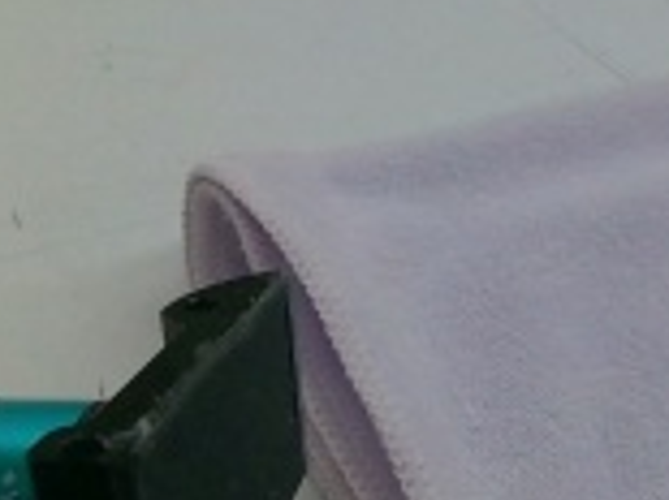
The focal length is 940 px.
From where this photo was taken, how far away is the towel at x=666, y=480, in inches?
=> 6.9 in
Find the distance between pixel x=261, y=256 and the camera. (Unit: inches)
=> 7.4 in
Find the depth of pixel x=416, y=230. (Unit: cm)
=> 22.1 cm
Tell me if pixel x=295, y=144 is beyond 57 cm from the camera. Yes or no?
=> No
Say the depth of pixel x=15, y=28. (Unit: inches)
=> 11.7 in
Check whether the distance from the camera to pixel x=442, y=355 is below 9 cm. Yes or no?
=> No
